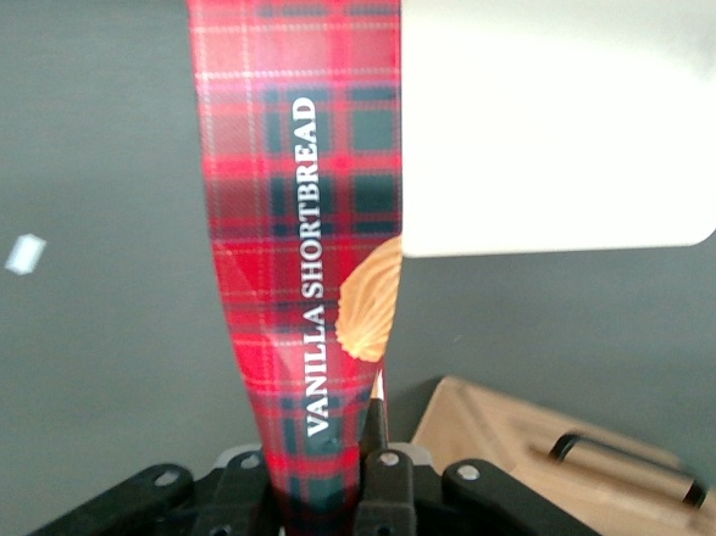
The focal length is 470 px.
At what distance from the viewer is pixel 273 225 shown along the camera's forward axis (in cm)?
8.6

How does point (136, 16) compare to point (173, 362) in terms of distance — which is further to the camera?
point (173, 362)

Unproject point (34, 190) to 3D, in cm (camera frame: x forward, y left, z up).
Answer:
(44.7, 30.6, 7.3)

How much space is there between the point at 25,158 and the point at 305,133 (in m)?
0.473

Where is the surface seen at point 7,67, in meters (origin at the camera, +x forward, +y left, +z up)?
(0.420, 0.310, 0.178)

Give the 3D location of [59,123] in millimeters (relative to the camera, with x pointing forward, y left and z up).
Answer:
(435, 275, 133)

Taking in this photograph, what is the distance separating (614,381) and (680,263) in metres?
0.157

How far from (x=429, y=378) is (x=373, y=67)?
48.9 cm

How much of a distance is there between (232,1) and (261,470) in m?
0.099

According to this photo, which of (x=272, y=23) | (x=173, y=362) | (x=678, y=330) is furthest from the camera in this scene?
(x=678, y=330)

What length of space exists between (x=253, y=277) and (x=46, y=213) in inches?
18.21

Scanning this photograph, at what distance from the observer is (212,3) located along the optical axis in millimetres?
77

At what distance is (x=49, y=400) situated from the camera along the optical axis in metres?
0.499

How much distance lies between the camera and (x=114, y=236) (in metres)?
0.465

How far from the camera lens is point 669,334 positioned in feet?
1.818

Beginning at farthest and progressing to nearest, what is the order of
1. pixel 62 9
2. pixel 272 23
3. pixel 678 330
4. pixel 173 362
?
pixel 678 330 > pixel 173 362 > pixel 62 9 > pixel 272 23

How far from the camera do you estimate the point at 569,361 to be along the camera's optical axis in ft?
1.799

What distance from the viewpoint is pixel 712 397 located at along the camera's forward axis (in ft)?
1.905

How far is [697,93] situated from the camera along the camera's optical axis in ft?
1.419

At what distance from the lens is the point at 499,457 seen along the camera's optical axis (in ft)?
1.287

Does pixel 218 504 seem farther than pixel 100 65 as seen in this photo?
No

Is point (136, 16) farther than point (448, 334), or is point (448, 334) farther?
point (448, 334)

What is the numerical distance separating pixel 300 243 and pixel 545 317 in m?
0.502
